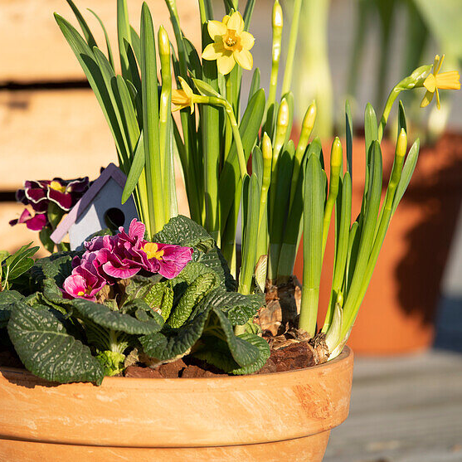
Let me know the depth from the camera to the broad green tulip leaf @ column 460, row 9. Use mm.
About 1250 mm.
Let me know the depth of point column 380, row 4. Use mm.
About 1348 mm.
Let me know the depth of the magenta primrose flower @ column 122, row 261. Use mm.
About 688 mm.
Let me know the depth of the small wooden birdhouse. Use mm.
About 770 mm.
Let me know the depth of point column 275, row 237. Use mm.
About 764 mm.
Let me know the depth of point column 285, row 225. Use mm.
About 762 mm.
